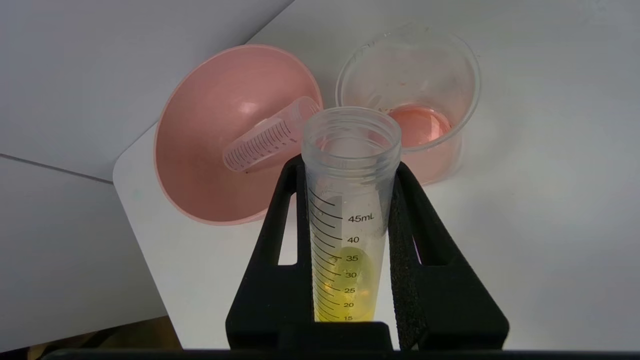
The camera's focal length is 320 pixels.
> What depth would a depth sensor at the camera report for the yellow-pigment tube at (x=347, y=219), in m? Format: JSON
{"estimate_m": 0.112}
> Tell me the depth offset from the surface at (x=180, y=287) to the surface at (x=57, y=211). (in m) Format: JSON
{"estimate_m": 0.062}
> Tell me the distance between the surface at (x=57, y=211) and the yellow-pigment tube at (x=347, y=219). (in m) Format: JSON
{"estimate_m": 0.427}
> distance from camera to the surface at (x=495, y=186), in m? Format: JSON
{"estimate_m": 0.256}
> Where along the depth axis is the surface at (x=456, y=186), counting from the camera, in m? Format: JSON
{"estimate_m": 0.265}
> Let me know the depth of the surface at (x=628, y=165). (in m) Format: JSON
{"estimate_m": 0.231}
